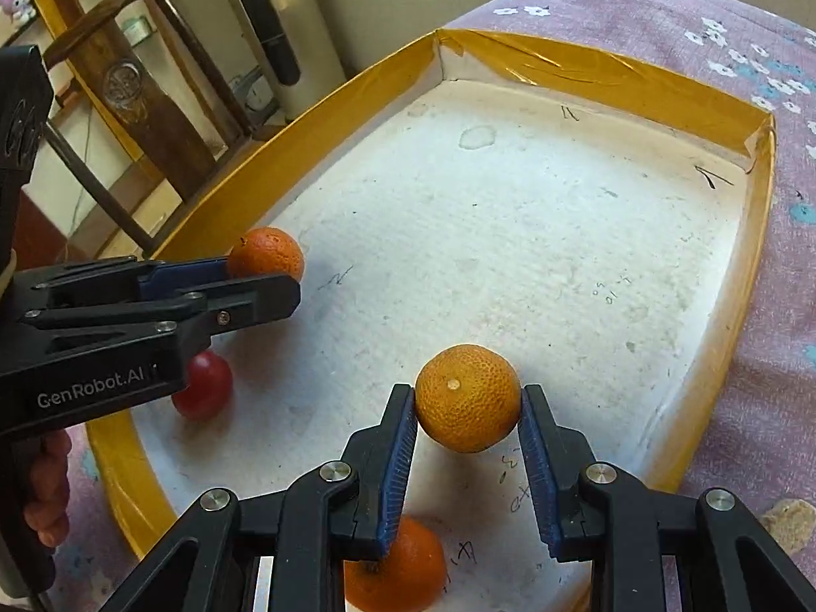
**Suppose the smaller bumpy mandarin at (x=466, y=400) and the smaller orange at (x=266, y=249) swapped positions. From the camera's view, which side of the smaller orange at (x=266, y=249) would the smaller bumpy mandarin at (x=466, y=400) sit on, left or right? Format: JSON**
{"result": "left"}

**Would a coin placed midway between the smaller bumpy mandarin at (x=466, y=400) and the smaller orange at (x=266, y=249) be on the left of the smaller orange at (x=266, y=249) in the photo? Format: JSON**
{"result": "no"}

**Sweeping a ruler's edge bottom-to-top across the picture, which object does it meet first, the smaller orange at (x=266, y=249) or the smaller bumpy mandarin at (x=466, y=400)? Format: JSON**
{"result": "the smaller bumpy mandarin"}

